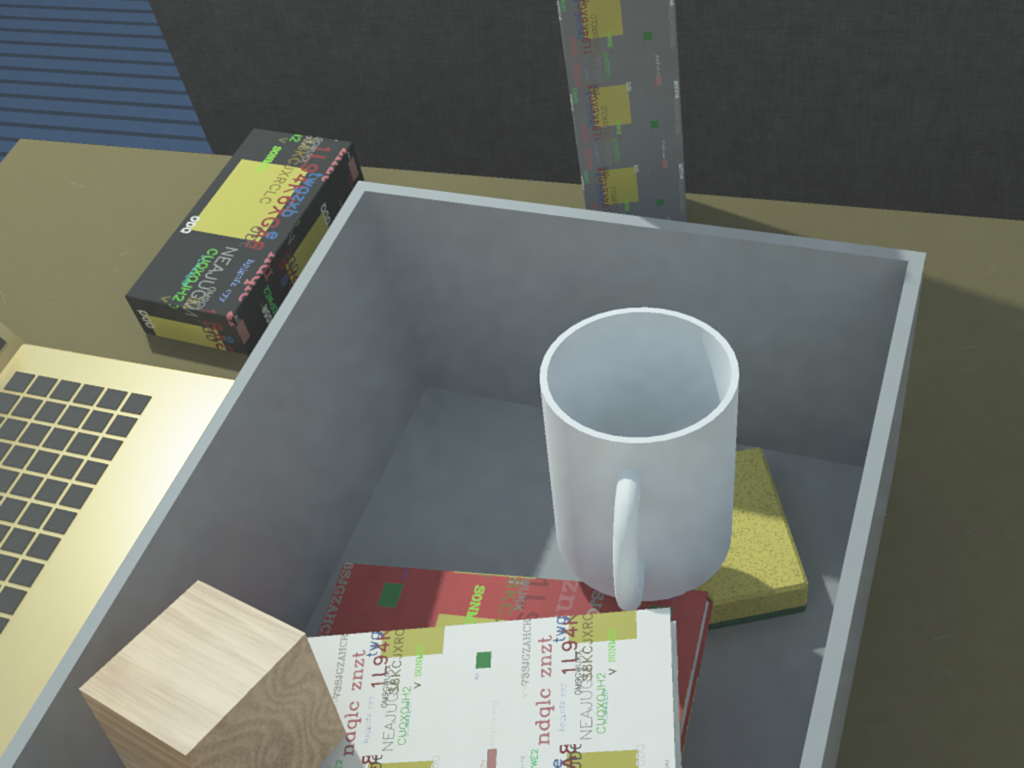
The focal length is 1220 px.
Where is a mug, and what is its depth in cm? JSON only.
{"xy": [666, 474], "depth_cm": 51.4}
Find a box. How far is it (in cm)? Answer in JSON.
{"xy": [246, 241], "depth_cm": 85.7}
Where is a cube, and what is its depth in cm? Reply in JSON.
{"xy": [215, 691], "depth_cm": 45.6}
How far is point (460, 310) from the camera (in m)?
0.719
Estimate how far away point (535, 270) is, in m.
0.669
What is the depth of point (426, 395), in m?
0.787
